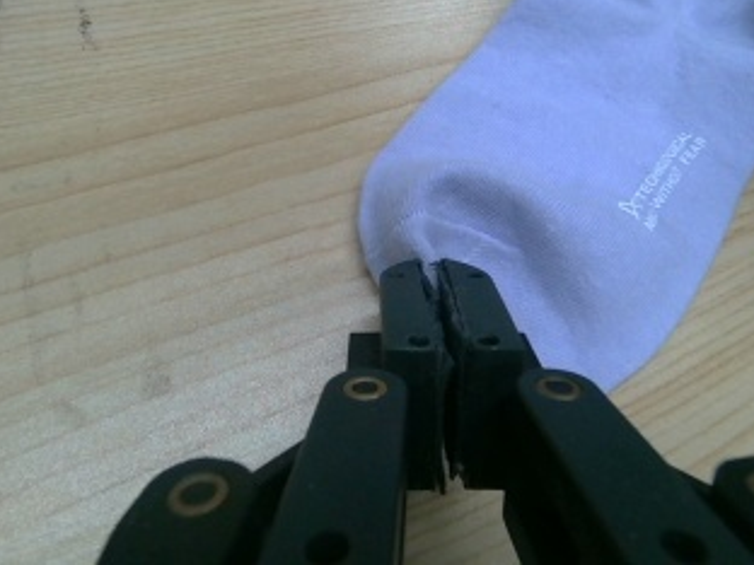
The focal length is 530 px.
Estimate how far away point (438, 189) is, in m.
0.105
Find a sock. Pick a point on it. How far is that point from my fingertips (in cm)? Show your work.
Where the fingertips would meet: at (422, 310), depth ≈ 11.4 cm
Sock: at (559, 175), depth ≈ 12.1 cm
Ahead = object depth - fingertip depth = 12.1 - 11.4 = 0.7 cm
Right of the fingertips ≈ 3.2 cm
Down from the fingertips ≈ -3.1 cm
Distance = sqrt(ahead^2 + right^2 + down^2) = sqrt(0.7^2 + 3.2^2 + (-3.1)^2) = 4.5 cm
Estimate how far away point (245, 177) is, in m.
0.126
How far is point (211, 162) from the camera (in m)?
0.127
